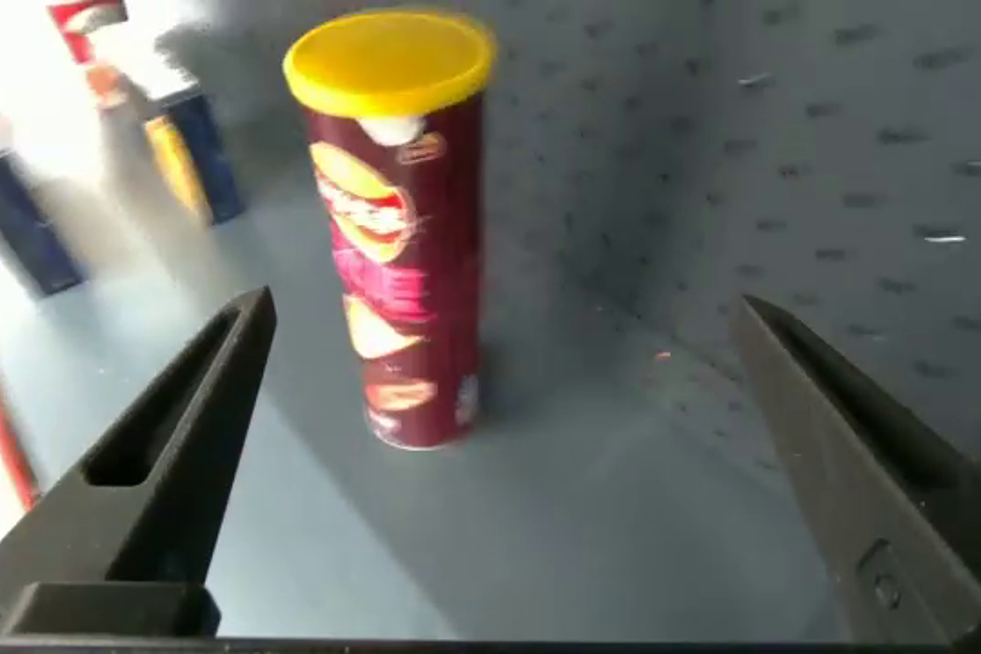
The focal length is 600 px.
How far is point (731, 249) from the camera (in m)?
0.28
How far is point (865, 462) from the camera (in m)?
0.08
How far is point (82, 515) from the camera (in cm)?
7.1
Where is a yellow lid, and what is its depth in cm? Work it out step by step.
Position in the image: (380, 64)
Endpoints: (284, 64), (491, 64)
Size in pixels = 491 − 284 = 207 px
Actual size ≈ 7.2 cm
Depth = focal length × actual size ÷ size in pixels = 600 × 7.2 ÷ 207 = 20.9 cm
